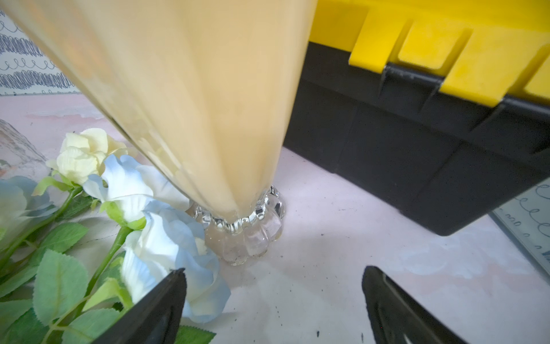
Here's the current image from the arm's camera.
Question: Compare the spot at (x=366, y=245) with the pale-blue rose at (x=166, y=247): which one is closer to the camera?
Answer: The pale-blue rose at (x=166, y=247).

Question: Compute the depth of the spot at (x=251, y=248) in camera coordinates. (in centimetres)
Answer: 16.8 centimetres.

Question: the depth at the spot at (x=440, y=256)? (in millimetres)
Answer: 174 millimetres.

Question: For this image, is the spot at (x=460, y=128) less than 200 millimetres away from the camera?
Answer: Yes.

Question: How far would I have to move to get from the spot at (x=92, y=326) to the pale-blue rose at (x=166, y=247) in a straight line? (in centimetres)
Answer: 7.0 centimetres.

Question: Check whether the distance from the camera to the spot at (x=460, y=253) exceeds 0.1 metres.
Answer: Yes.

